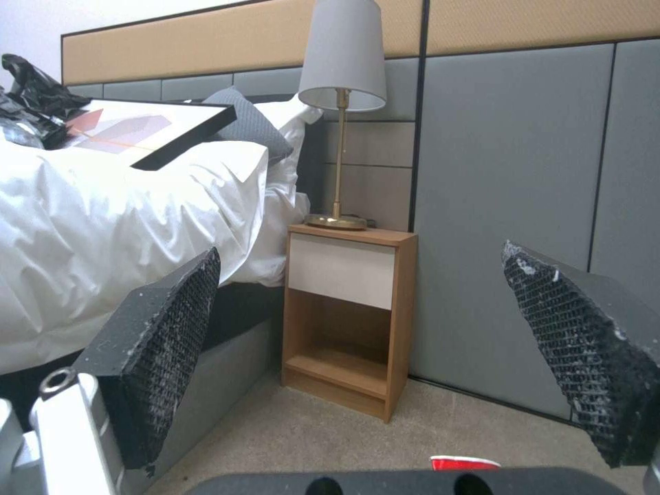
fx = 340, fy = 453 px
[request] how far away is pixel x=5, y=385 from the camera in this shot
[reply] 0.507 meters
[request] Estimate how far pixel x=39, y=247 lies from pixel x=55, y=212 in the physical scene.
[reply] 0.054 meters
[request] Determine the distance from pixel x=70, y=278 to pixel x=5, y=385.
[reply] 0.144 meters
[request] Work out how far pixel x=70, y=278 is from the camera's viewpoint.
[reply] 0.551 meters
